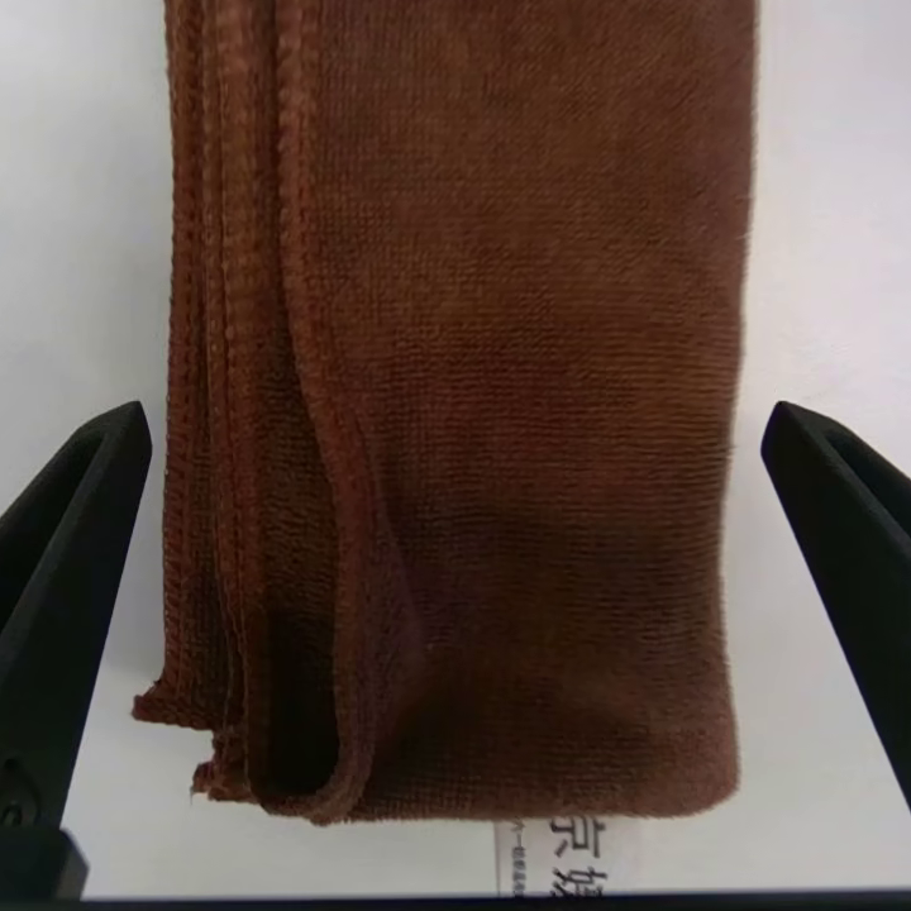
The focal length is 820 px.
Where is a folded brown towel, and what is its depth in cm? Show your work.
Pixel: (471, 416)
Endpoints: (168, 403), (733, 417)
Apparent size = √((733 - 168)² + (417 - 403)²) = 565 px
True size ≈ 9.0 cm
Depth = focal length × true size / apparent size = 820 × 9.0 / 565 = 13.1 cm
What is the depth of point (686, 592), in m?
0.130
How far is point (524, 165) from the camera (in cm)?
12.3
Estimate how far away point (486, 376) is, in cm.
12.5
